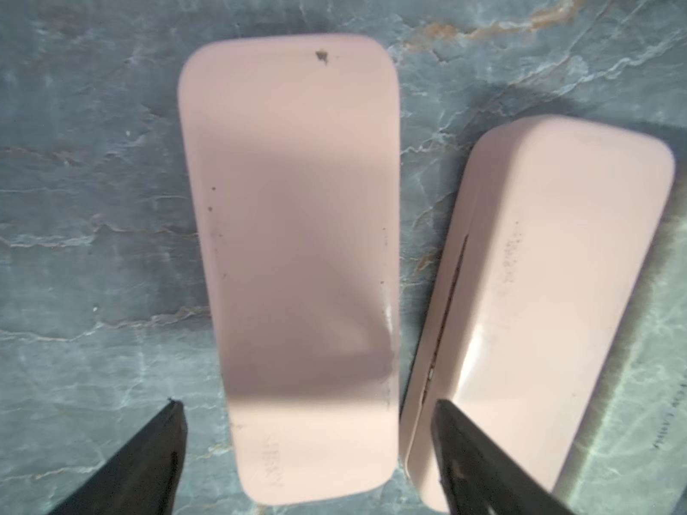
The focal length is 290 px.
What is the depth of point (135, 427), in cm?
14.0
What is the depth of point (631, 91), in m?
0.13
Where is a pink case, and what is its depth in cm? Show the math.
Position in the image: (288, 106)
Endpoints: (206, 278), (398, 255)
Size in the image = sqrt((398 - 206)^2 + (278 - 255)^2) = 193 px
Actual size ≈ 6.4 cm
Distance from the camera = focal length * actual size / size in the image = 290 * 6.4 / 193 = 9.6 cm
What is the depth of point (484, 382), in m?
0.12
